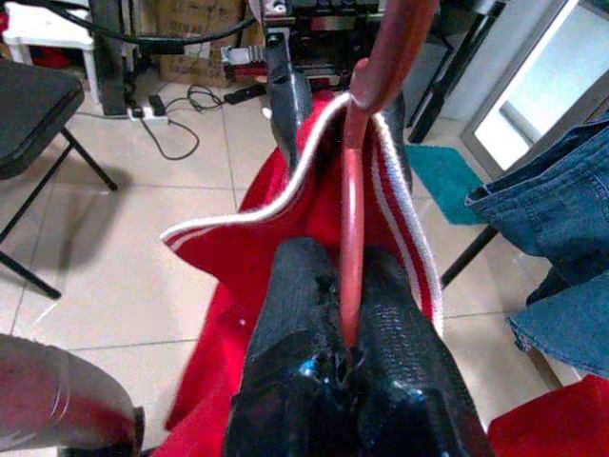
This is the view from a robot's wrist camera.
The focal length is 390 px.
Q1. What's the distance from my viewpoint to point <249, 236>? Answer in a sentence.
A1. Point <249, 236> appears at a camera distance of 10.8 centimetres.

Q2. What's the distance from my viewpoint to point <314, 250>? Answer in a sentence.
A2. Point <314, 250> appears at a camera distance of 7.8 centimetres.

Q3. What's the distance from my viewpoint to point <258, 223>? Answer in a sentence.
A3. Point <258, 223> appears at a camera distance of 10.0 centimetres.

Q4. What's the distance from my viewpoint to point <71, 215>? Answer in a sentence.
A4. Point <71, 215> appears at a camera distance of 109.0 centimetres.

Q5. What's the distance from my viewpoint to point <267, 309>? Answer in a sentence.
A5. Point <267, 309> appears at a camera distance of 6.5 centimetres.

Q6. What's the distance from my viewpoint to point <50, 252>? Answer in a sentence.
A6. Point <50, 252> appears at a camera distance of 100.2 centimetres.

